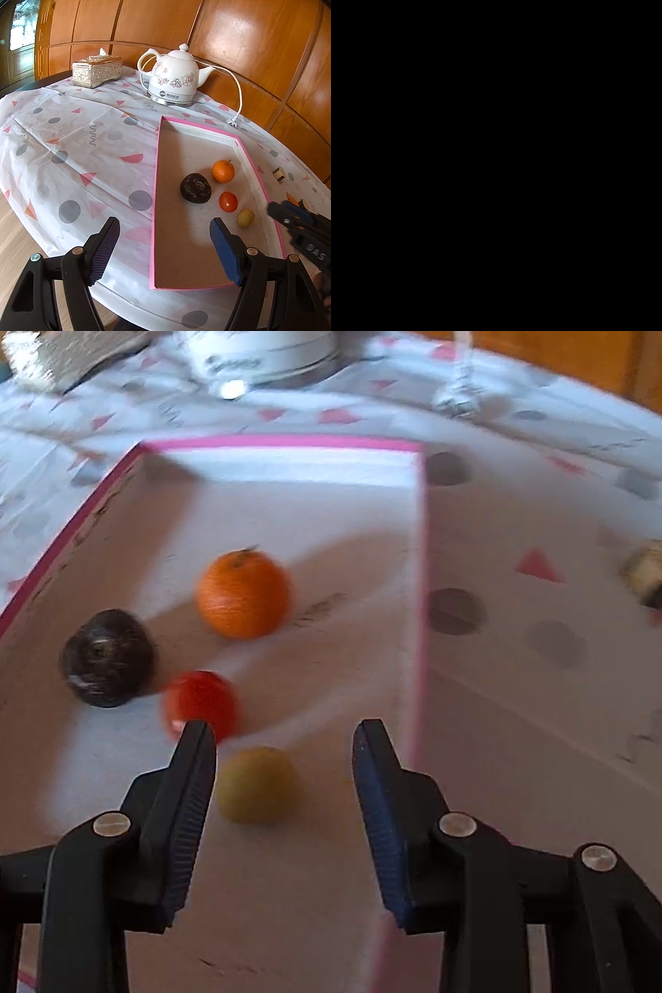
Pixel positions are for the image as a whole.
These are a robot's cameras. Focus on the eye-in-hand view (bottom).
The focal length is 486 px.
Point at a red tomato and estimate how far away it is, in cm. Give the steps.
Position in the image: (205, 702)
Edge pixels: (162, 700), (239, 711)
Span in pixels = √((239 − 162)² + (711 − 700)²) = 78 px
Real span ≈ 2.9 cm
Distance from the camera = focal length × real span / span in pixels = 486 × 2.9 / 78 = 18.1 cm
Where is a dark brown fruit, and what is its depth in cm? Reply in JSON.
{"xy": [109, 658], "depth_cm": 18.9}
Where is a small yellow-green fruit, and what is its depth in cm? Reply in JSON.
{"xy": [256, 785], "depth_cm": 15.0}
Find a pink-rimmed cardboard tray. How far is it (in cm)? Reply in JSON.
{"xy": [10, 621], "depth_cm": 21.2}
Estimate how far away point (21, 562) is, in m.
0.29
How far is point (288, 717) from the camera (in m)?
0.19
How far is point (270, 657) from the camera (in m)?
0.21
